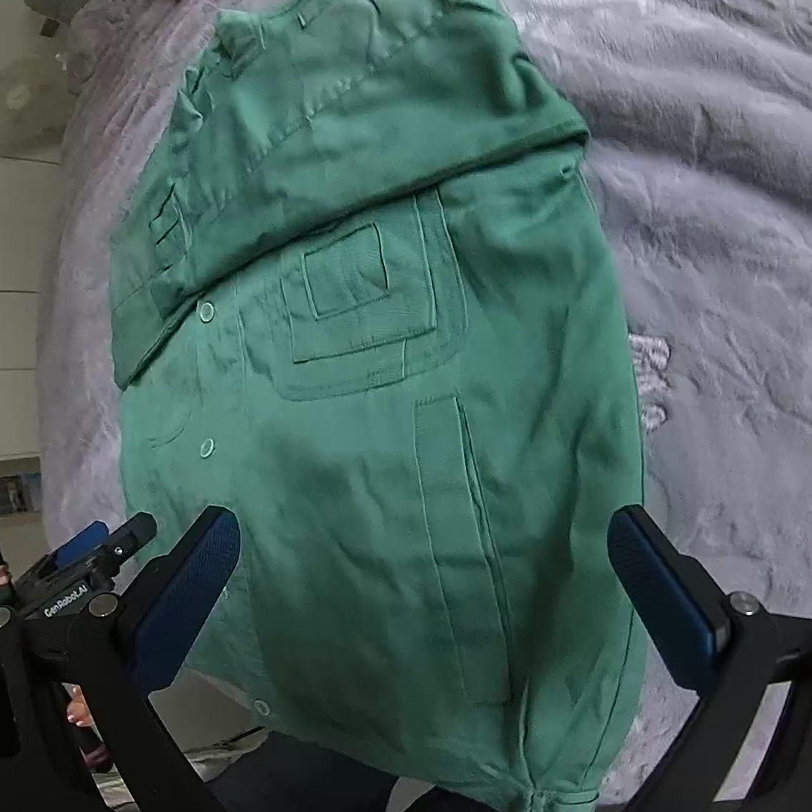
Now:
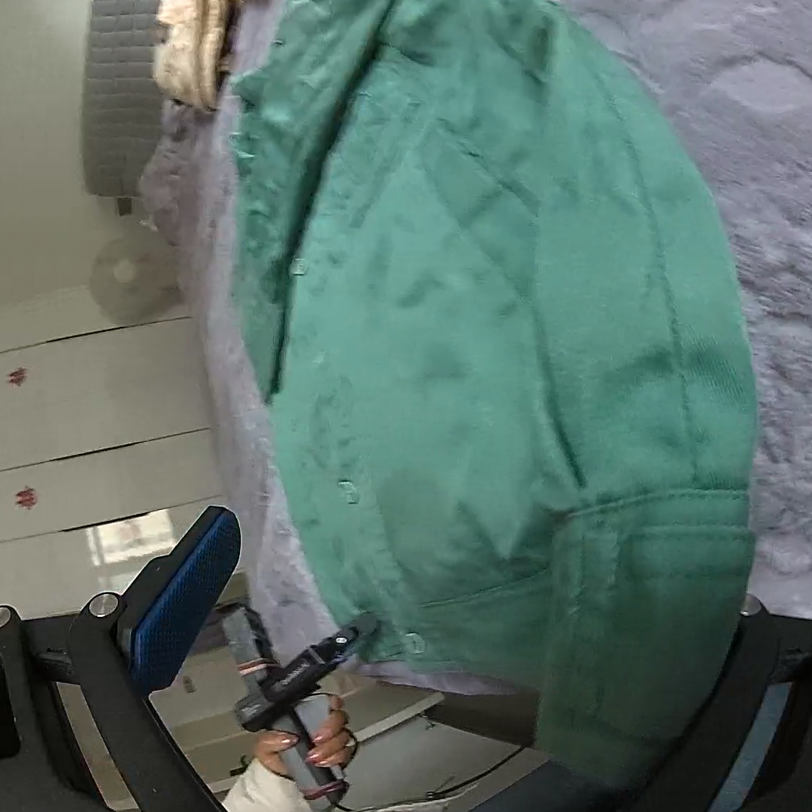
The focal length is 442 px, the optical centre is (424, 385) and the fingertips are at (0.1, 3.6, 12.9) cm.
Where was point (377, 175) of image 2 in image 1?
[345, 349]
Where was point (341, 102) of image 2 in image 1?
[343, 214]
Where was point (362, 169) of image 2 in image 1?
[328, 310]
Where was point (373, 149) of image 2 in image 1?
[353, 305]
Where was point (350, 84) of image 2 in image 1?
[367, 204]
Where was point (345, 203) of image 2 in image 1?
[289, 318]
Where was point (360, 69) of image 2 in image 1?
[390, 197]
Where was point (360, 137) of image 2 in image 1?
[344, 274]
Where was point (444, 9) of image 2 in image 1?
[542, 268]
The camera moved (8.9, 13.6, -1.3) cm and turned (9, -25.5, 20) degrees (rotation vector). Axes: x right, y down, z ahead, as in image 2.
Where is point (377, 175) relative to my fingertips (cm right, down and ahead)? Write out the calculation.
Match in image 1: (345, 349)
Lens distortion: too large to triangulate
Depth ≈ 24.0 cm
Right of the camera ≈ -2.8 cm
Down from the camera ≈ -12.5 cm
From the fingertips = (right, down, depth) − fingertips = (-2.8, -12.5, 24.0) − (0.1, 3.6, 12.9) = (-2.9, -16.1, 11.1) cm
Between the fingers? no
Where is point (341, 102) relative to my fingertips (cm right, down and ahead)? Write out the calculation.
Match in image 1: (343, 214)
Lens distortion: too large to triangulate
Depth ≈ 25.0 cm
Right of the camera ≈ -5.6 cm
Down from the camera ≈ -19.2 cm
From the fingertips = (right, down, depth) − fingertips = (-5.6, -19.2, 25.0) − (0.1, 3.6, 12.9) = (-5.7, -22.8, 12.1) cm
Between the fingers? no
